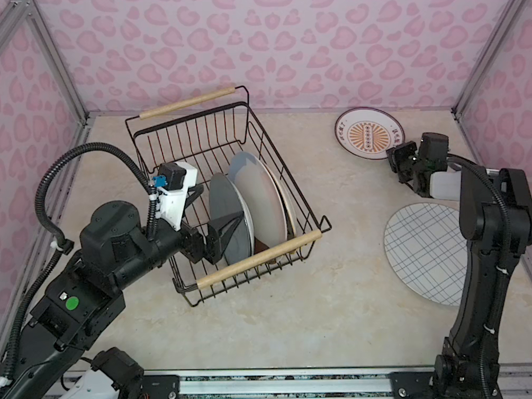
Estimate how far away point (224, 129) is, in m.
1.091
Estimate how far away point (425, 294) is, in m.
0.861
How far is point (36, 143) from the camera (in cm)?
103.5
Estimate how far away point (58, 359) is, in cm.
44.1
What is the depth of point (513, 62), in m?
1.032
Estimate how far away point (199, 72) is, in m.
1.157
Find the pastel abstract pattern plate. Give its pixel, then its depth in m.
(270, 221), 0.841 m
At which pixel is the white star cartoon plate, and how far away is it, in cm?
(286, 205), 78.5 cm
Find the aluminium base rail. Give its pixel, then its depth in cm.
(307, 396), 76.1 cm
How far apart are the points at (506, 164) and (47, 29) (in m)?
1.260
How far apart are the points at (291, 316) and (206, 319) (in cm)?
18.1
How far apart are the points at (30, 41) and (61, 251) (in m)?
0.695
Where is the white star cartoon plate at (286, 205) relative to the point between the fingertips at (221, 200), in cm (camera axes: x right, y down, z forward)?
11.8, 2.8, 13.6
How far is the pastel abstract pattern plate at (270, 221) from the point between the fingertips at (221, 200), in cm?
22.4
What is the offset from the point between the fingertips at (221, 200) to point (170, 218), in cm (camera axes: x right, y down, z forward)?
-6.7, 1.4, -8.5
